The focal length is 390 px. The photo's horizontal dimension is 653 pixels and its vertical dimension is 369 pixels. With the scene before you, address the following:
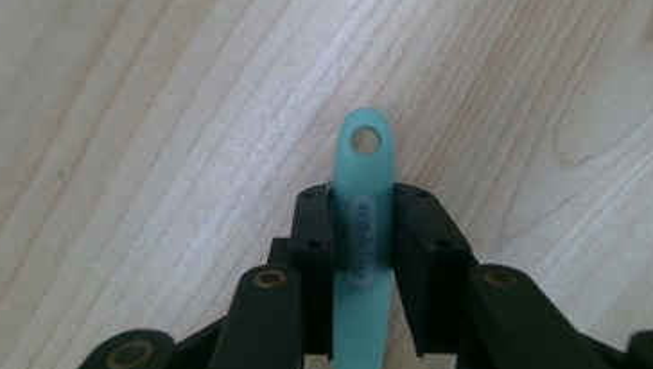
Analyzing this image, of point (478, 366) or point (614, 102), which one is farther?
point (614, 102)

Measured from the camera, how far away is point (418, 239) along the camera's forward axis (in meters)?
0.077

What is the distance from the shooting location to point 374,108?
4.21 inches

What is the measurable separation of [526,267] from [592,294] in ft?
0.073

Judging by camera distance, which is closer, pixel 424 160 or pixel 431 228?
pixel 431 228

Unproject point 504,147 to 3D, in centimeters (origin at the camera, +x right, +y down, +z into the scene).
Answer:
(5.3, -1.1, 11.5)

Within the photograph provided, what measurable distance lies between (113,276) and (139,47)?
72 millimetres

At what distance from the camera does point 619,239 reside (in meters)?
0.116

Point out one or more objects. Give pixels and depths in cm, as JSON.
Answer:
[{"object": "pale green handle", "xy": [365, 240], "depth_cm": 9.5}]

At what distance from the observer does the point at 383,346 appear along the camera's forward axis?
0.098m

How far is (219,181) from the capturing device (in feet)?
0.390

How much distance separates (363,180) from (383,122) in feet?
0.057

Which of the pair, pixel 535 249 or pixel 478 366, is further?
pixel 535 249

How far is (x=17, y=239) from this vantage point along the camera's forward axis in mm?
122

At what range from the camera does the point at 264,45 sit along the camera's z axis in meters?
0.115

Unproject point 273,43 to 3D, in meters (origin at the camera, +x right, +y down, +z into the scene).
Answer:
(-0.016, -0.041, 0.115)

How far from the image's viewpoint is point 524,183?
11.6 centimetres

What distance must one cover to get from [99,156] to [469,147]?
0.112 metres
